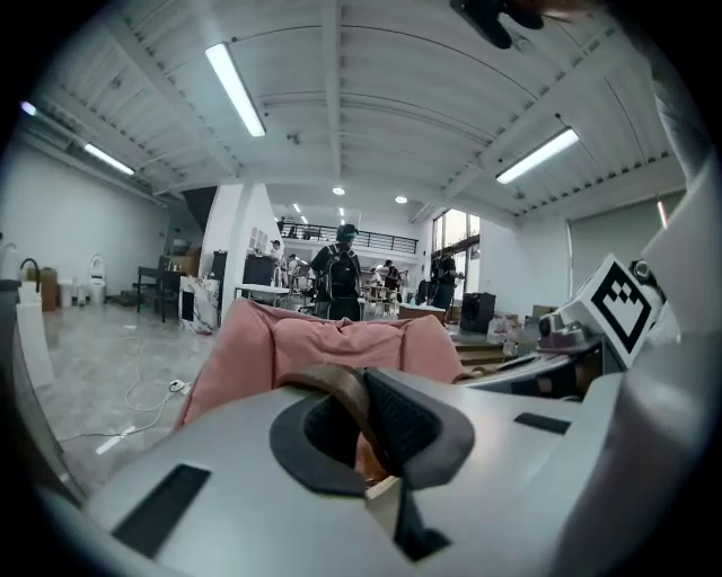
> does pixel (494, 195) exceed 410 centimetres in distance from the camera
No.
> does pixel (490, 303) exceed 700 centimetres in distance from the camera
No.
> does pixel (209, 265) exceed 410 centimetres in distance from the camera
No.
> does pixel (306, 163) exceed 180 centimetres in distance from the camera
Yes.
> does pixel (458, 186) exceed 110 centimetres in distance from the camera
Yes.
